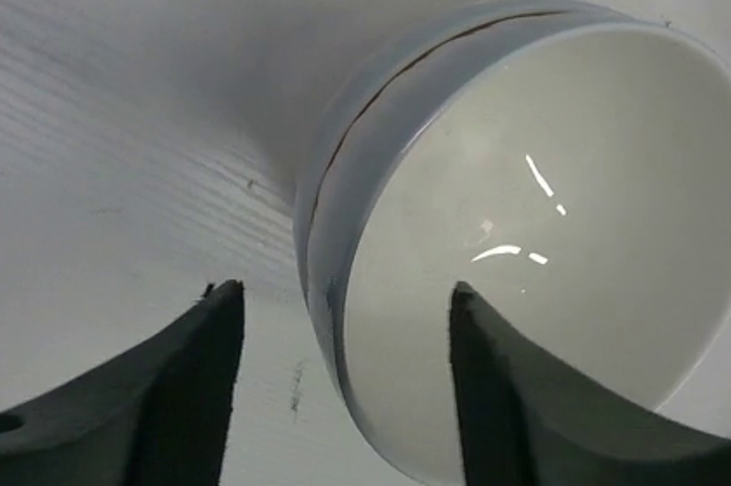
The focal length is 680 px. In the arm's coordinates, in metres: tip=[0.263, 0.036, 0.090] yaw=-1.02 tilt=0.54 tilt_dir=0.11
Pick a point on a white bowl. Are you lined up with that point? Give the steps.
White bowl: at (553, 155)
Going straight down, the gripper lands at: (340, 325)
Gap right in the image ≈ 0.076 m
Gap up in the image ≈ 0.021 m
Image right, in the arm's axes = (cos(yaw), sin(yaw)) = (cos(-1.02), sin(-1.02)) = (0.523, -0.852)
Image up, in the arm's axes = (-sin(yaw), cos(yaw)) = (0.852, 0.523)
Move = gap right * image right + gap up * image up = 0.076 * (0.523, -0.852) + 0.021 * (0.852, 0.523) = (0.058, -0.054) m
Target = tip + move = (0.263, 0.036) + (0.058, -0.054) = (0.321, -0.018) m
Distance to move = sqrt(0.058^2 + (-0.054)^2) = 0.079 m
Lined up (within 0.02 m)? 0.079 >= 0.02, so no
